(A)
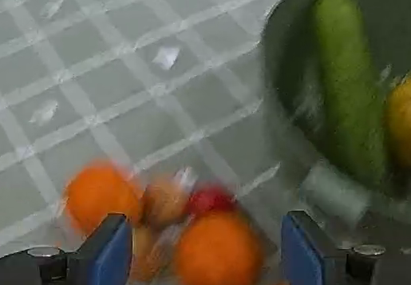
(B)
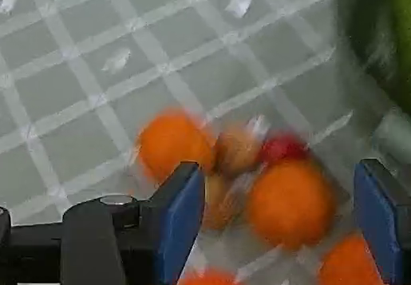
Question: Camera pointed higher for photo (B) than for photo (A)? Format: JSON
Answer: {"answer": "no"}

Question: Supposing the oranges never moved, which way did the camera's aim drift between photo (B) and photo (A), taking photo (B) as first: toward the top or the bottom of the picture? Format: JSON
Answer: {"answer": "the top"}

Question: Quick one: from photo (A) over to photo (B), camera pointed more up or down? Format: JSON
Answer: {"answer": "down"}

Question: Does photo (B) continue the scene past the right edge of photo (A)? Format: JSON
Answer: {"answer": "no"}

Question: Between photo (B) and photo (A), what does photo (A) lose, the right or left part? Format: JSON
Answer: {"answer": "left"}

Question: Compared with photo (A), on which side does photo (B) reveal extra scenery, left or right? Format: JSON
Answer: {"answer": "left"}

